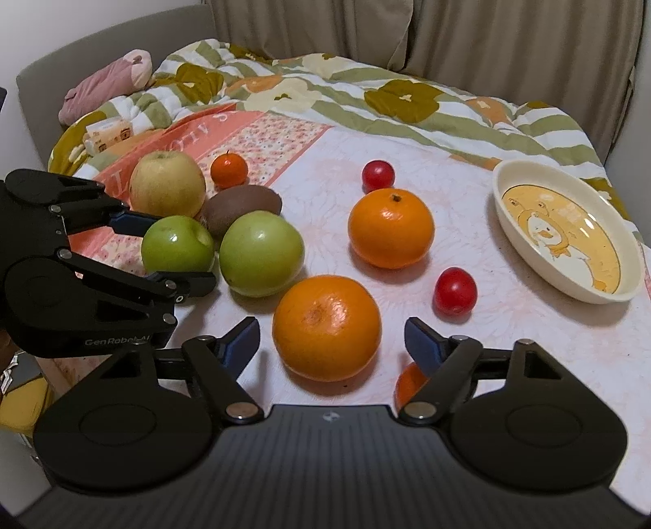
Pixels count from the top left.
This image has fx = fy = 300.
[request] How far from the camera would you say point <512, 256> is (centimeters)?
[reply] Roughly 23.2 centimeters
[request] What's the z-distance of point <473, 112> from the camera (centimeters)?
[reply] Roughly 76.2 centimeters
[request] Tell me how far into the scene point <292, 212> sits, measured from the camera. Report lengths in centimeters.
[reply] Roughly 26.4 centimeters
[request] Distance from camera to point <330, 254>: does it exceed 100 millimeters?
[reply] Yep
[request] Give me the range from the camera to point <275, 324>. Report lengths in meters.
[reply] Roughly 0.157 meters
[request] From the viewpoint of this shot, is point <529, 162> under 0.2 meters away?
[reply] Nope
